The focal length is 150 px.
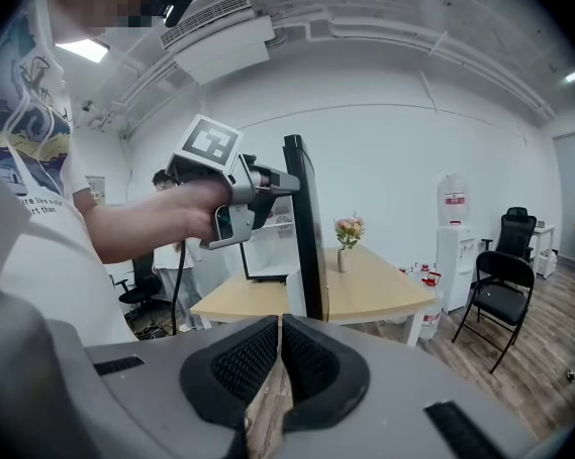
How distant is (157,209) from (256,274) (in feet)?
2.41

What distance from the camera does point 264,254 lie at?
94.0 cm

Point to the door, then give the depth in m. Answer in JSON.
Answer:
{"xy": [305, 234], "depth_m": 0.278}

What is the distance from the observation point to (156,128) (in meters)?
1.63

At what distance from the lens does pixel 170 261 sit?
1.12m

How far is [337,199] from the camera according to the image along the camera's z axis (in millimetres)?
1378

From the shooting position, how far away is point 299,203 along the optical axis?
0.27 m

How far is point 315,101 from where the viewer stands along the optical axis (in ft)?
4.36

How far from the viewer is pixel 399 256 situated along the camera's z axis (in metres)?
1.29

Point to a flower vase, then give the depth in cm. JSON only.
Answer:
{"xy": [346, 238], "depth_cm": 75.9}

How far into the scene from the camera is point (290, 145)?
265 mm

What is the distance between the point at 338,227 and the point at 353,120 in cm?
126.1

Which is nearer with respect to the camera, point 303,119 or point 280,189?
point 280,189

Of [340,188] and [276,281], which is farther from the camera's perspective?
[340,188]

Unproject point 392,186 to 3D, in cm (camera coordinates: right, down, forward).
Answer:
(98.9, -41.9, 127.2)

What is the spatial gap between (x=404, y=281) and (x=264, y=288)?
65.4cm

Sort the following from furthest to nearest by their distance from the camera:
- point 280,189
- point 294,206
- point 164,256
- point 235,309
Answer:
point 164,256, point 235,309, point 294,206, point 280,189

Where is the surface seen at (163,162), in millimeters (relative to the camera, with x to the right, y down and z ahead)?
(-1696, -952, 1661)

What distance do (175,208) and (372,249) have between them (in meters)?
1.53
